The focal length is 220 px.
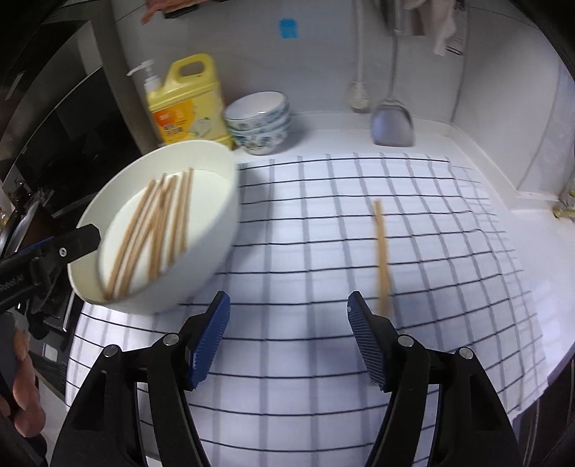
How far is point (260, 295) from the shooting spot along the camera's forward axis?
0.237 meters

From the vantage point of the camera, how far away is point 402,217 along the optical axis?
28.0 centimetres

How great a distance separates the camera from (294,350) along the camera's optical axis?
20.0cm

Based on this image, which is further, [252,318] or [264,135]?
[264,135]

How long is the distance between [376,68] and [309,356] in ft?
1.669

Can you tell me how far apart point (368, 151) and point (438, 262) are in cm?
25.8

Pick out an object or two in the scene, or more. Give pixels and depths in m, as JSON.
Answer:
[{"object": "checked cloth", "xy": [323, 359], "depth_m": 0.192}, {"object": "spatula", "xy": [391, 122], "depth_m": 0.337}]

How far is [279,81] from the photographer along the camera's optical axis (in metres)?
0.357

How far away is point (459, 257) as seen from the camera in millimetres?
234

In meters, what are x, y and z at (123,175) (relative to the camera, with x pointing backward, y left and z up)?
(-0.305, 0.300, 0.127)

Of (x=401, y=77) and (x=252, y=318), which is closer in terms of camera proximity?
(x=252, y=318)

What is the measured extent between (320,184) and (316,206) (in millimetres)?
48

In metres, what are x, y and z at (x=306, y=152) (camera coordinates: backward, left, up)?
(-0.391, -0.034, 0.174)

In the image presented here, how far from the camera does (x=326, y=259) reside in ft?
0.839

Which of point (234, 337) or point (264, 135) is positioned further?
point (264, 135)

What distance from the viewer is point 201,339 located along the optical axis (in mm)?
75

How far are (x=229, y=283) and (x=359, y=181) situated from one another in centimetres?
24.3

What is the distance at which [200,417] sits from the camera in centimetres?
16.0
